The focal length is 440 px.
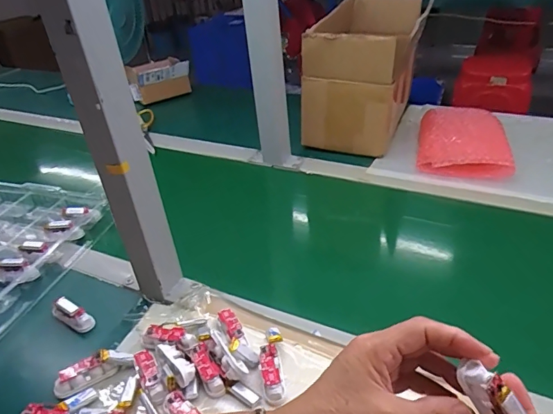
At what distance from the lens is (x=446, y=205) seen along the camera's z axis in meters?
0.730

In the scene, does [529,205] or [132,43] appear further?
[132,43]

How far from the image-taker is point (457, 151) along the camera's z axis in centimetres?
71.3

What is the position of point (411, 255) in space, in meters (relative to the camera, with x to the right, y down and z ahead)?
(0.272, 0.097, 0.897)

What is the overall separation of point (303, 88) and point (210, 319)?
43.5 cm

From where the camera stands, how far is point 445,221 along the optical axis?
75.5 centimetres

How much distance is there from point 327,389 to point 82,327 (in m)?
0.337

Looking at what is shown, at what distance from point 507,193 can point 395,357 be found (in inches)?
18.70

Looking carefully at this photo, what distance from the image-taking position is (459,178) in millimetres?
706

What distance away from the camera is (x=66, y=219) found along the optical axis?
2.184 feet

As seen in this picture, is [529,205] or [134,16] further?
[134,16]

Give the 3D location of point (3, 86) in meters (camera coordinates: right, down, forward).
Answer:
(-0.829, -0.365, 1.350)

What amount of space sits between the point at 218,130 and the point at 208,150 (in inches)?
7.36

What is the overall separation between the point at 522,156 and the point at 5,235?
32.49 inches

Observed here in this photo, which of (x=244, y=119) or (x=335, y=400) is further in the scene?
(x=244, y=119)

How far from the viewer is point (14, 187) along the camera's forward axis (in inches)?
29.95

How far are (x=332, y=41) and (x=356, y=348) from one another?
20.59 inches

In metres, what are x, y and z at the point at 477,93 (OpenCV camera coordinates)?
(0.840, -0.475, 1.860)

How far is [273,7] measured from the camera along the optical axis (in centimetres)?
64.6

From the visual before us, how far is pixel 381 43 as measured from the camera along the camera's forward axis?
26.42 inches

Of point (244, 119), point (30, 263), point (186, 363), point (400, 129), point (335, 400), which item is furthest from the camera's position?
point (244, 119)

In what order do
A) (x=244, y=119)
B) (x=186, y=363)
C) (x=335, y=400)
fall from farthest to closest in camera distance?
(x=244, y=119), (x=186, y=363), (x=335, y=400)

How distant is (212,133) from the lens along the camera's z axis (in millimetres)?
1062
